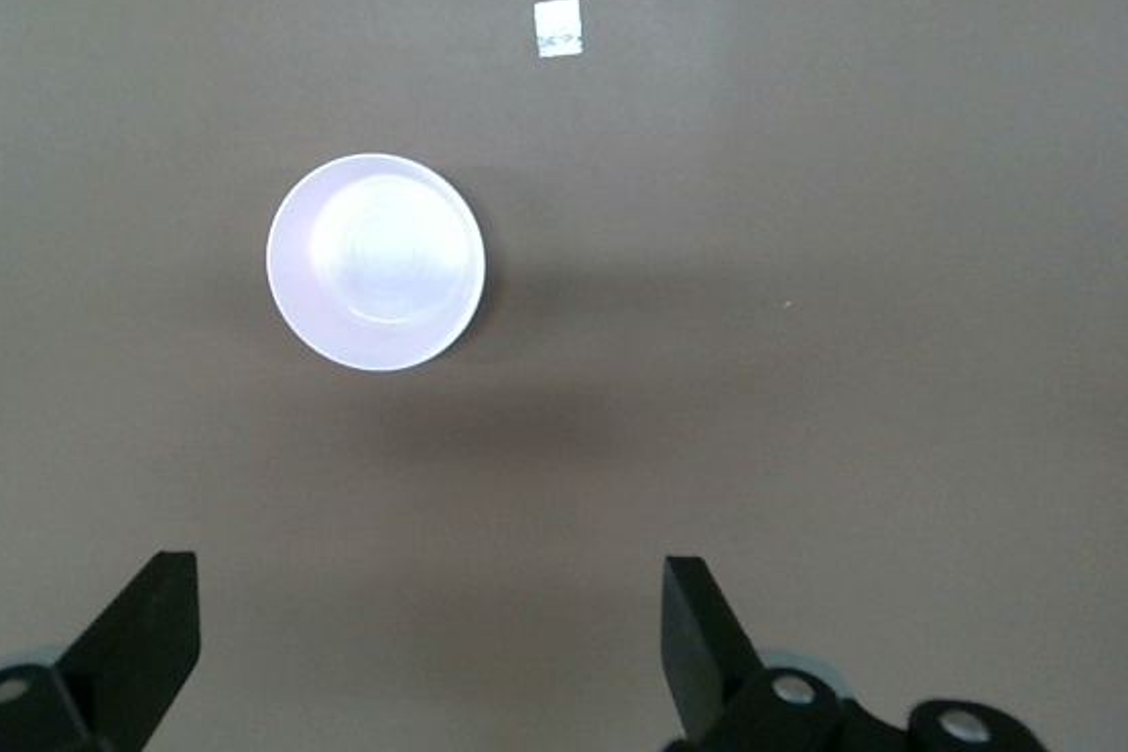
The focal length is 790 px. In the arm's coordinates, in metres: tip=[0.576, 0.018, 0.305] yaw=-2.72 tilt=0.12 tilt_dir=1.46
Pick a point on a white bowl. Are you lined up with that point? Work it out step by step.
White bowl: pixel (377, 263)
Going straight down, the gripper lands at: (499, 274)
Gap right in the picture ≈ -0.073 m
Gap up in the picture ≈ 0.008 m
Picture right, in the arm's axes = (cos(yaw), sin(yaw)) = (cos(-2.72), sin(-2.72)) = (-0.912, -0.409)
Picture up, in the arm's axes = (-sin(yaw), cos(yaw)) = (0.409, -0.912)
Move = gap right · picture right + gap up · picture up = -0.073 · (-0.912, -0.409) + 0.008 · (0.409, -0.912) = (0.070, 0.023) m
Goal = tip + move = (0.576, 0.018) + (0.070, 0.023) = (0.646, 0.041) m
Length of the move = √(0.070² + 0.023²) = 0.074 m
Lined up (within 0.02 m)? 0.074 ≥ 0.02, so no
